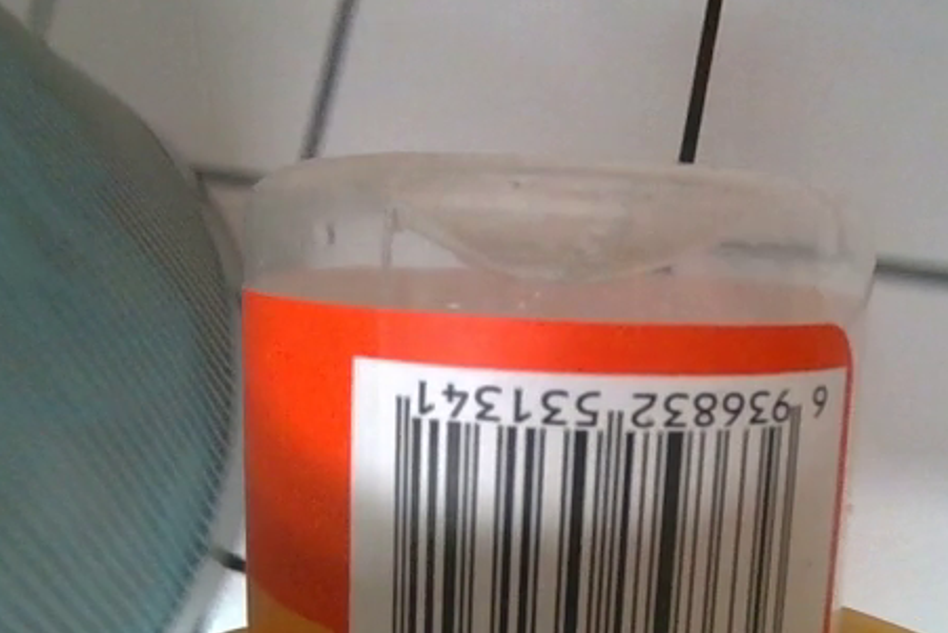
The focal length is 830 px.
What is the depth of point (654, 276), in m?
0.06
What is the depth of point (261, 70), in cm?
23.2
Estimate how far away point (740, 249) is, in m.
0.07
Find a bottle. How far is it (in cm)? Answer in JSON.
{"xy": [549, 392], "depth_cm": 5.8}
